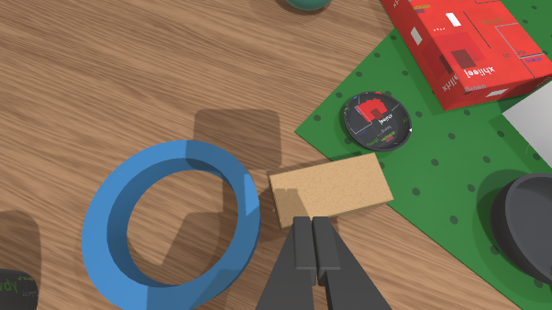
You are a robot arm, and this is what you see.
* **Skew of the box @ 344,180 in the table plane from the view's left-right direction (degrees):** 13°
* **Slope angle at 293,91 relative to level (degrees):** 0°
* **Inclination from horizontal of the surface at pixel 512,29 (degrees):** 0°
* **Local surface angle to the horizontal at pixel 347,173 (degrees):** 0°
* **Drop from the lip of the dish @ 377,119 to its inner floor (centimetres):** 0.9 cm
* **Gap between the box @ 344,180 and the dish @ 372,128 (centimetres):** 0.8 cm
